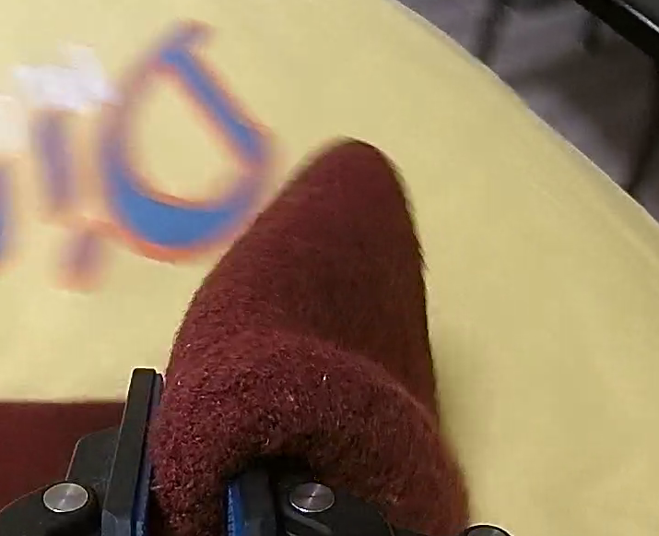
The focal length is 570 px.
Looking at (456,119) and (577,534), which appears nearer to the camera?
(577,534)

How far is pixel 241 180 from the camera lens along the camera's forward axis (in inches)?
14.68

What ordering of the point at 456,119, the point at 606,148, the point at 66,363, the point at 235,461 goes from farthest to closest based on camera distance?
the point at 606,148
the point at 456,119
the point at 66,363
the point at 235,461

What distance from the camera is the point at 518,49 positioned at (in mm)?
1253

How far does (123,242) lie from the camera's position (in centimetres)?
34.2

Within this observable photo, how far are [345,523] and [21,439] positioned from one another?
24.3 centimetres

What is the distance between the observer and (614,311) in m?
0.329

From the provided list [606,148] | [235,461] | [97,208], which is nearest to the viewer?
[235,461]

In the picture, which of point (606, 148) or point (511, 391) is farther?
point (606, 148)

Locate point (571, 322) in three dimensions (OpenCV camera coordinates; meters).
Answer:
(0.150, 0.034, 0.325)

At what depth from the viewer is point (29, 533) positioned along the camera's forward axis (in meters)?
0.061

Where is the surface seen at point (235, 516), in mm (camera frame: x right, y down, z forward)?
(-12, 36, 77)

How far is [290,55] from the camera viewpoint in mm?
450

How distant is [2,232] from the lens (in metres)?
0.345

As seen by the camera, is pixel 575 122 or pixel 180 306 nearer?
pixel 180 306

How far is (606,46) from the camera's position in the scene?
1.268 m

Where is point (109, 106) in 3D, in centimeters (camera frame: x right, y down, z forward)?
(-17.3, -13.0, 41.9)

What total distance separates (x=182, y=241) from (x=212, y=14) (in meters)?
0.266

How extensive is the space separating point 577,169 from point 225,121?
264 millimetres

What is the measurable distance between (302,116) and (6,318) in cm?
25.0

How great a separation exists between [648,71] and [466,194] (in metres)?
1.200

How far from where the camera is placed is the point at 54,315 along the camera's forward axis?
313 mm

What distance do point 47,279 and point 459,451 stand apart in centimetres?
26.4
